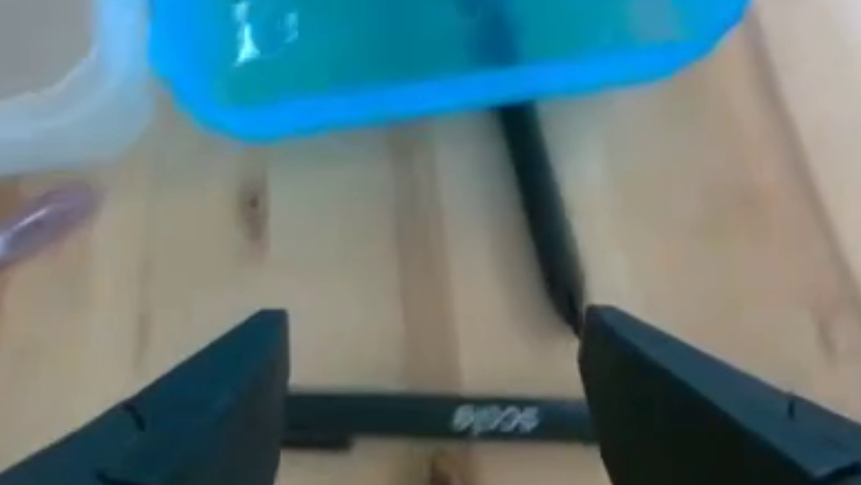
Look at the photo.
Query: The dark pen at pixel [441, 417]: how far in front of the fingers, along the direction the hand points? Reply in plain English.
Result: 4.3 centimeters.
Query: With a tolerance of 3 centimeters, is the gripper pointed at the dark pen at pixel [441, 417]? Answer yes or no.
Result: no
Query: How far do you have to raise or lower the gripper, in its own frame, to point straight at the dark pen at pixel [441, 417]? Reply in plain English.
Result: Shift 4.2 centimeters down.
